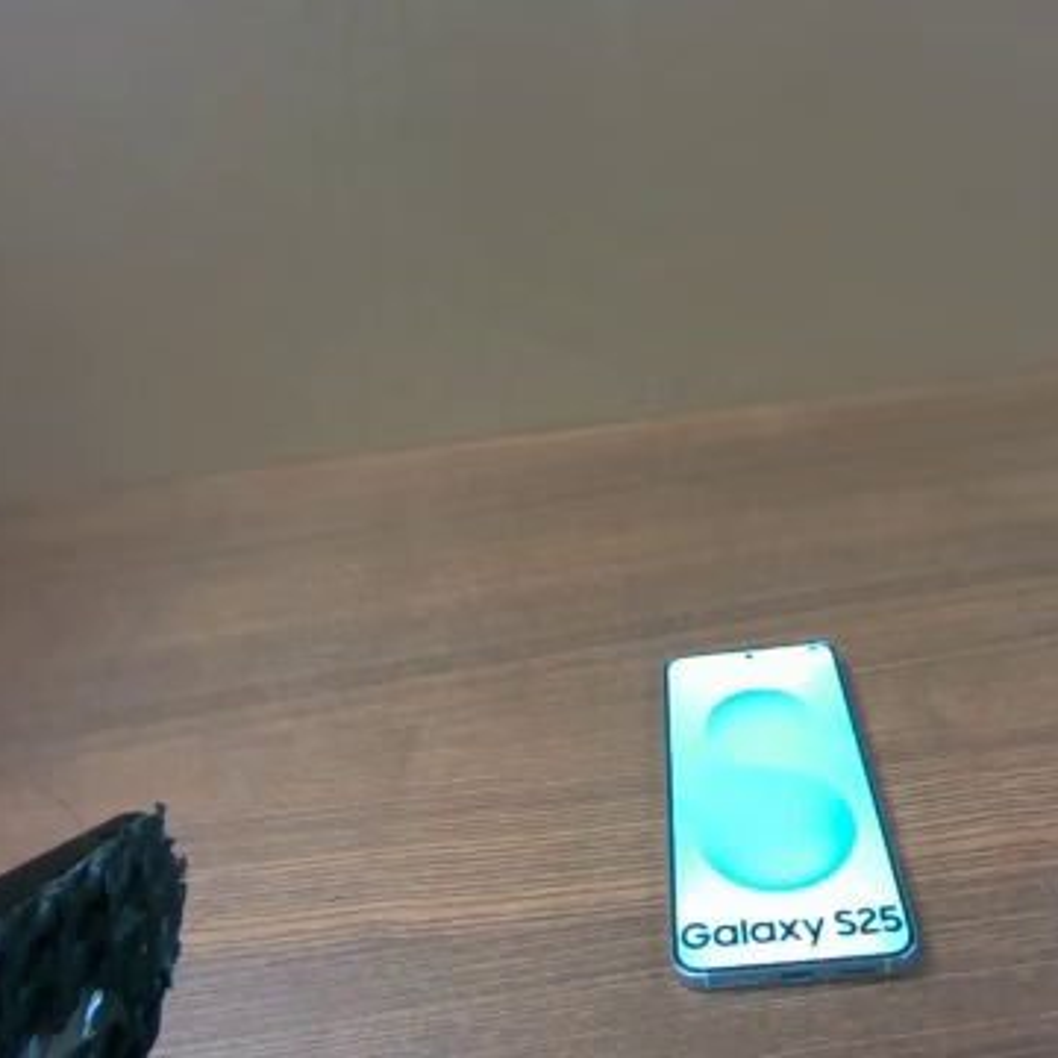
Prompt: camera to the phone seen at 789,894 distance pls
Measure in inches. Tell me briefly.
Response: The estimated depth of the phone seen at 789,894 from the camera is 11.3 inches.

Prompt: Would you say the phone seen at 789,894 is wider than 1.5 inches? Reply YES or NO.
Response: YES

